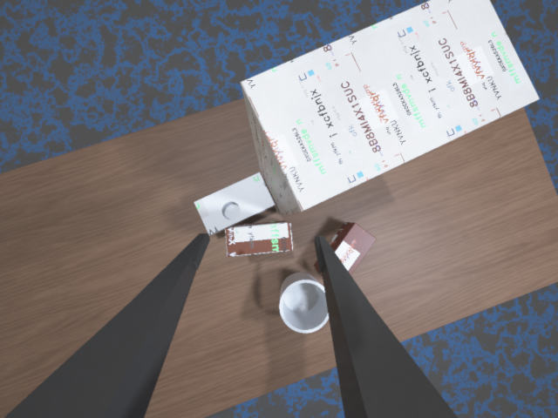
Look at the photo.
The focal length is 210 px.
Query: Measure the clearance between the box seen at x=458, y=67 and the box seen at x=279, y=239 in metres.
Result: roughly 0.01 m
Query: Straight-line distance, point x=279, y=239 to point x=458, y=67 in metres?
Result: roughly 0.20 m
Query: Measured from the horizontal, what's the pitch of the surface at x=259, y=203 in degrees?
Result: roughly 0 degrees
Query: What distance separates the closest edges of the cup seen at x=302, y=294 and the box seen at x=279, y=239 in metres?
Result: roughly 0.06 m
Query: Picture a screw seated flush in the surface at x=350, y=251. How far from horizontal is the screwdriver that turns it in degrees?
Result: roughly 90 degrees
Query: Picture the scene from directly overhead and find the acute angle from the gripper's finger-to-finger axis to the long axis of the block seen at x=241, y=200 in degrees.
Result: roughly 27 degrees
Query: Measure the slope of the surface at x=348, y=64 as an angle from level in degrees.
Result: roughly 0 degrees
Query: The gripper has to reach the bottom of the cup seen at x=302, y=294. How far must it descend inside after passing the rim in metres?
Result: roughly 0.05 m
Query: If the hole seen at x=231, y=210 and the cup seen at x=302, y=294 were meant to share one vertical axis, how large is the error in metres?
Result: roughly 0.18 m
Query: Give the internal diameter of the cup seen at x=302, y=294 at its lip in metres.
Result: roughly 0.07 m
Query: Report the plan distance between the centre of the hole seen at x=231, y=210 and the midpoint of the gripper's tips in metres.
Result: roughly 0.06 m
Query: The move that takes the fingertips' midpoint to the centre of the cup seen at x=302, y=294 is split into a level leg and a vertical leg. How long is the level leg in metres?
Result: roughly 0.13 m
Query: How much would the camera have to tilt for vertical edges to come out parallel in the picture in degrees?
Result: roughly 87 degrees
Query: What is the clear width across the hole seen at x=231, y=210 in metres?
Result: roughly 0.03 m
